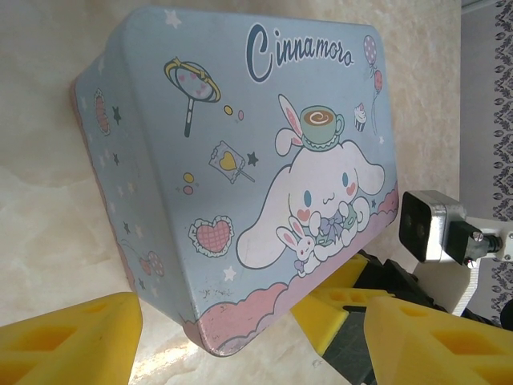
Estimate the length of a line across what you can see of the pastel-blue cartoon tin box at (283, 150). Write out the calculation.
Real size ≈ 18.1 cm
Edge pixels: (106, 206), (390, 117)
Apparent size = √((390 - 106)² + (206 - 117)²) = 298 px
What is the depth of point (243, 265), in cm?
12.6
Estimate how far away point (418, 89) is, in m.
0.43
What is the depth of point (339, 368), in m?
0.19
